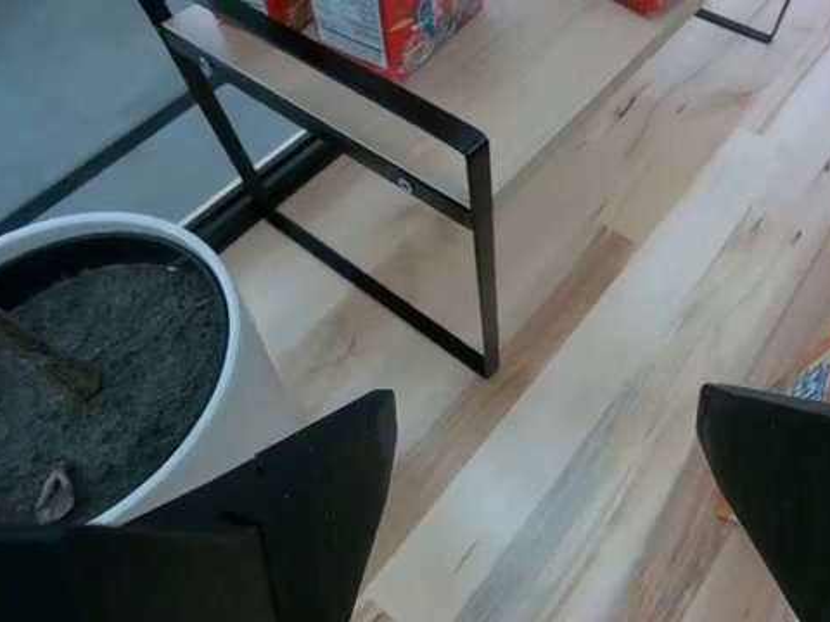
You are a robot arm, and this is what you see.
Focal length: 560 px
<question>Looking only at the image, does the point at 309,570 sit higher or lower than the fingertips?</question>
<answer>lower</answer>
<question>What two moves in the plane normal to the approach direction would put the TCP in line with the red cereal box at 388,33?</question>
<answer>left: 52 mm, up: 85 mm</answer>
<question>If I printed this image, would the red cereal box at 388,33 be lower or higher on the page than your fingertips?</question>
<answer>higher</answer>
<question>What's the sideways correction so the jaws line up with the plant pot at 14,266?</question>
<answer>left: 201 mm</answer>
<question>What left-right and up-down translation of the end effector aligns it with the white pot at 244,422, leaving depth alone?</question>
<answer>left: 100 mm, down: 49 mm</answer>
